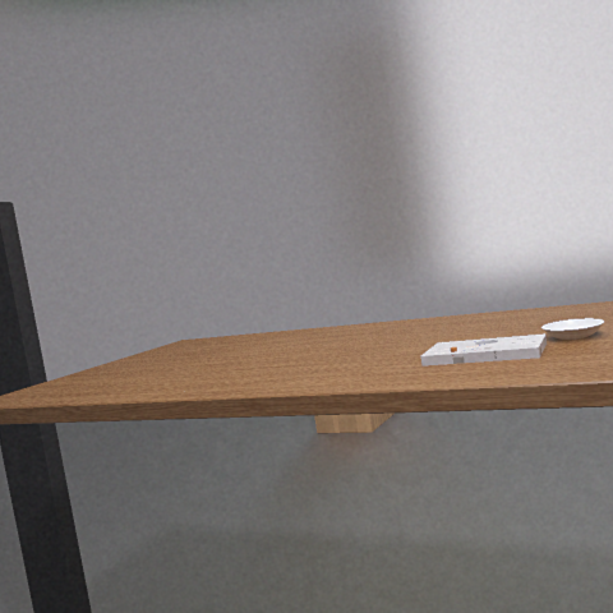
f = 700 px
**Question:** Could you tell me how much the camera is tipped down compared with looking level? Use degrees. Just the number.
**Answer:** 5

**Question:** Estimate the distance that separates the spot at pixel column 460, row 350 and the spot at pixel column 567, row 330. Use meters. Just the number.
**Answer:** 0.16

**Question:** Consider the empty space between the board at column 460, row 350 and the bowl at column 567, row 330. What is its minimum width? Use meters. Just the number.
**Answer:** 0.01

